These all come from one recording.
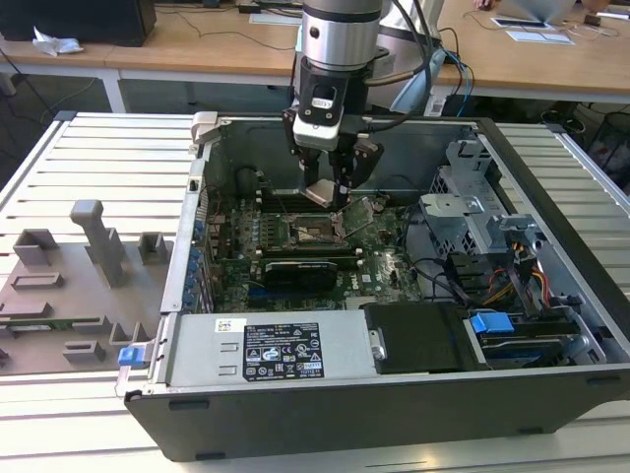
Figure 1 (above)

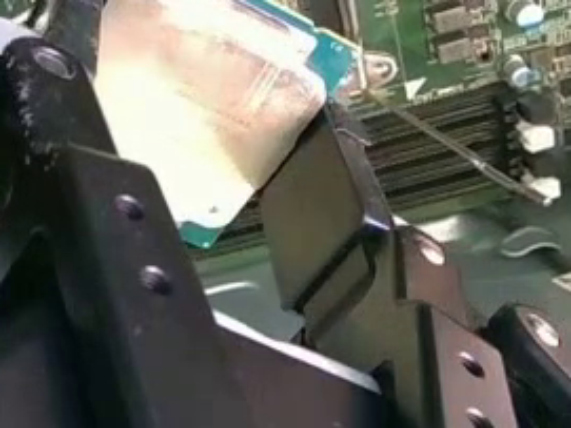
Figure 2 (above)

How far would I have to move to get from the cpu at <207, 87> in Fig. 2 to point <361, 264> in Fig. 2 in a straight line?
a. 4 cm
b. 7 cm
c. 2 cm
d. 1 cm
a
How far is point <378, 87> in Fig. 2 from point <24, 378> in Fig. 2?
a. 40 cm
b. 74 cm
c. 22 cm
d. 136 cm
c
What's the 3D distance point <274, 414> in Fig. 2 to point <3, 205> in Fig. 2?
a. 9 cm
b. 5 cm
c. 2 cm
b
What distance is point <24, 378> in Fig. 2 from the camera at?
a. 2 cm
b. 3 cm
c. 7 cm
c
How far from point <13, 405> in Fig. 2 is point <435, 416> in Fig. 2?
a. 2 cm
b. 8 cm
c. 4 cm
c
